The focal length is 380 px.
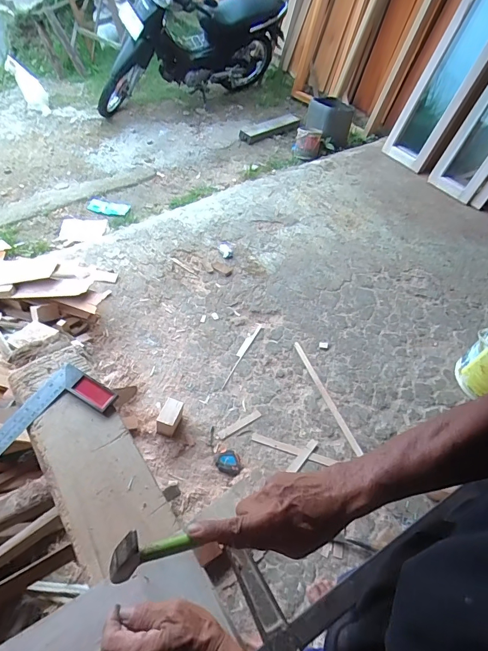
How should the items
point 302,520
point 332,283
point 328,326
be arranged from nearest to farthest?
1. point 302,520
2. point 328,326
3. point 332,283

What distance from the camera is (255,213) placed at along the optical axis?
2182 millimetres

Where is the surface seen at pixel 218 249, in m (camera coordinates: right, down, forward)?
(-0.133, -0.392, 1.961)

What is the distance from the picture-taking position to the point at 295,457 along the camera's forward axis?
135.3cm

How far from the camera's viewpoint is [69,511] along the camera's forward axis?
56.1cm

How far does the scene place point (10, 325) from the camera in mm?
1528

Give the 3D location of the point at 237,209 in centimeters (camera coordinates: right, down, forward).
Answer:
(-3.5, -66.4, 216.7)

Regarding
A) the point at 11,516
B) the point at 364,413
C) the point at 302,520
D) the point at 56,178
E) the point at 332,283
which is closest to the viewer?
the point at 302,520

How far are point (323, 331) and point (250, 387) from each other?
0.445 metres

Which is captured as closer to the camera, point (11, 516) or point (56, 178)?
point (11, 516)

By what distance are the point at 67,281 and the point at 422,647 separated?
5.179 ft

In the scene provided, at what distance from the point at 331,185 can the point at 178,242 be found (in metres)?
1.125

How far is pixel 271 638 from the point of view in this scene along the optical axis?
0.429m

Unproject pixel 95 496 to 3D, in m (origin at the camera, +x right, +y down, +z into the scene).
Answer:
(-0.226, 0.261, 0.578)

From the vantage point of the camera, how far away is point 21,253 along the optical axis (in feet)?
6.378

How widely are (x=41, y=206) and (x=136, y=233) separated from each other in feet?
2.143

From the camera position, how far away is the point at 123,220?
218.0 cm

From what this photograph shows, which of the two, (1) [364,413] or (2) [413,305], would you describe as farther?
(2) [413,305]

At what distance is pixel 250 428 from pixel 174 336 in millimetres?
515

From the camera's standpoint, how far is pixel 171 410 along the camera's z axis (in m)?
1.294

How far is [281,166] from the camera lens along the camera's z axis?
2634mm

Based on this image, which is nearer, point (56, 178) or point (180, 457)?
point (180, 457)

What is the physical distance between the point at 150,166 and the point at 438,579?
105.86 inches
